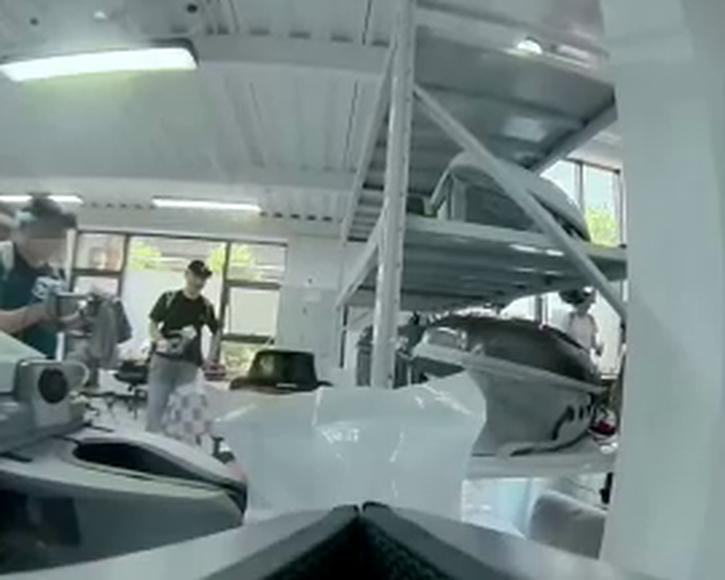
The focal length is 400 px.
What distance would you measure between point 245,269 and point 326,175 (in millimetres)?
1363

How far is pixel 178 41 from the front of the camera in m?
1.685

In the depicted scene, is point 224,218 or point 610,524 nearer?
point 610,524

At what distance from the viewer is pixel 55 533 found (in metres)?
0.112

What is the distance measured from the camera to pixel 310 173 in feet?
12.252

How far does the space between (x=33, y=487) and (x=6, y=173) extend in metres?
5.352

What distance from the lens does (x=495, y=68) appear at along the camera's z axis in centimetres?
85.6

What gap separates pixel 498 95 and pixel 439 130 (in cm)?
22.5

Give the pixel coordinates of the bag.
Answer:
(353, 447)

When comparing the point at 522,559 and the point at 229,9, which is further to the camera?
the point at 229,9

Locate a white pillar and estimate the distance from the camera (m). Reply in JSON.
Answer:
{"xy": [702, 253], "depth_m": 0.497}

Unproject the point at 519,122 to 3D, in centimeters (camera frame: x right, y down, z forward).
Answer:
(45.2, -48.5, 108.0)

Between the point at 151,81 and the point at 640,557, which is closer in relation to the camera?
the point at 640,557

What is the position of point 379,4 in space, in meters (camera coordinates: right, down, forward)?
(0.086, -1.437, 1.795)

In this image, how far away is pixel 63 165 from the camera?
11.726ft

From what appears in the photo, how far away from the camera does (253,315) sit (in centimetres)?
425.3

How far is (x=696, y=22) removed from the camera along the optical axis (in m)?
0.505

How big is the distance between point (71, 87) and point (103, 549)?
3.423 meters

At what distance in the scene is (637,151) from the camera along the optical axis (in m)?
0.647
